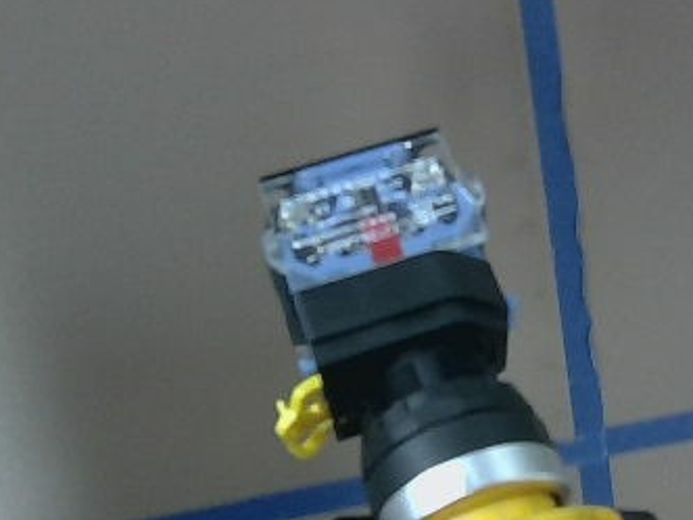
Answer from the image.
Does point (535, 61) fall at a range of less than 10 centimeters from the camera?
No.

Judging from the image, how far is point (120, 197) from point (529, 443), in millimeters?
Looks like 176 millimeters.

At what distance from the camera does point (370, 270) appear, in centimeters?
Roughly 15.0 centimeters from the viewpoint.

